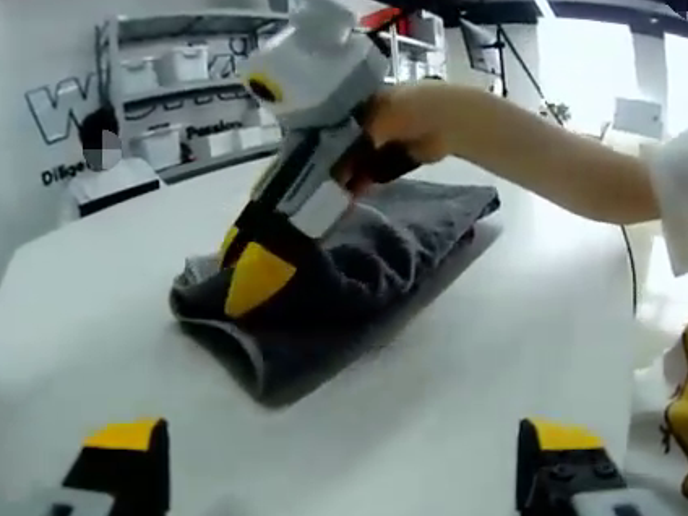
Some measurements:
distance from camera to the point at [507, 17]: 414.0 centimetres
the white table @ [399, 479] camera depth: 13.0 centimetres
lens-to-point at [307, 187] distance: 19.8 centimetres
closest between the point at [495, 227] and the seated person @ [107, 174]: the point at [495, 227]
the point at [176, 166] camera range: 205.4 centimetres
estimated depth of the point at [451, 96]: 21.7 centimetres
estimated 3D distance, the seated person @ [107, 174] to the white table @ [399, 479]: 181.2 centimetres
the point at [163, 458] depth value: 8.4 centimetres
